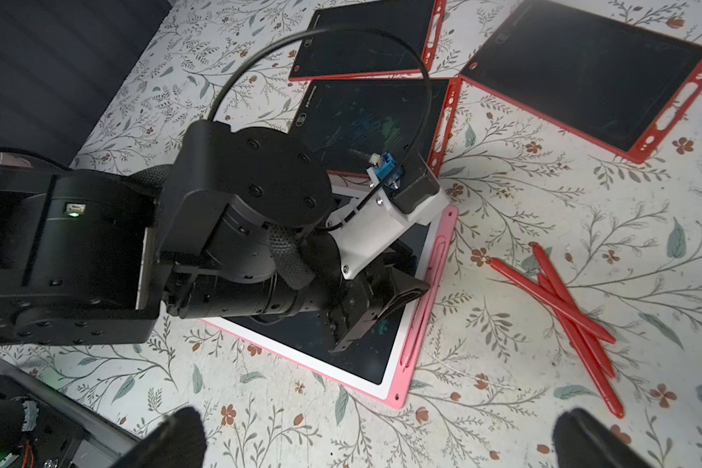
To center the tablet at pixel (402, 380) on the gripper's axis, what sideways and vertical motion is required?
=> right 0.5 in / down 6.8 in
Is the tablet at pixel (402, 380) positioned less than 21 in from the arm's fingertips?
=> yes
